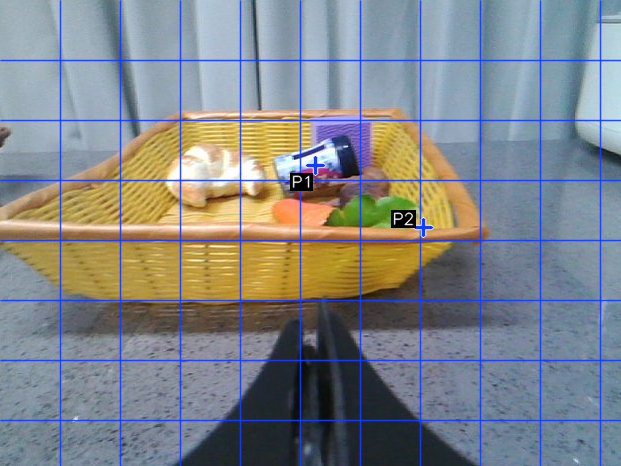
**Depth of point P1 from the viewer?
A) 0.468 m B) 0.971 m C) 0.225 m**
A

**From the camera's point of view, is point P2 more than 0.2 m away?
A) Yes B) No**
A

